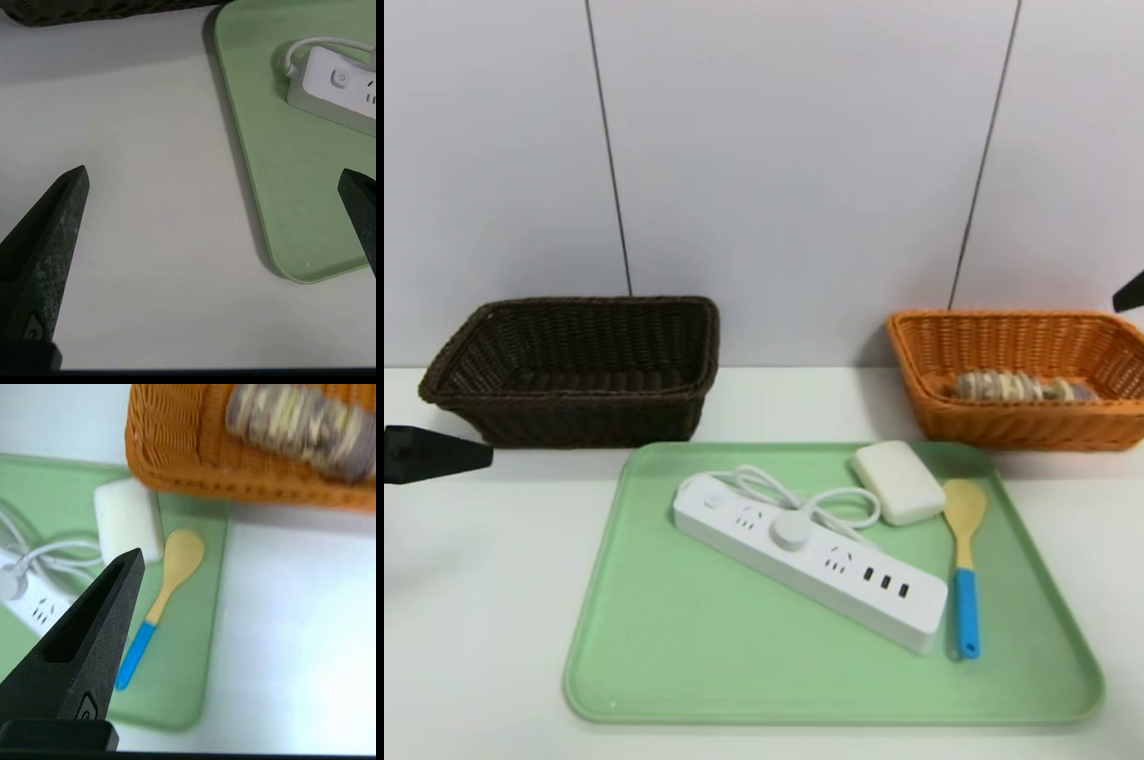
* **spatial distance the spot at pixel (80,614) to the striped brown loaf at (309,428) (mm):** 269
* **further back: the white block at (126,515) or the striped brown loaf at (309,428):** white block
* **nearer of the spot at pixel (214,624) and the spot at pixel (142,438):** spot at pixel (142,438)
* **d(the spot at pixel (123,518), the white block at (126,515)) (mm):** 4
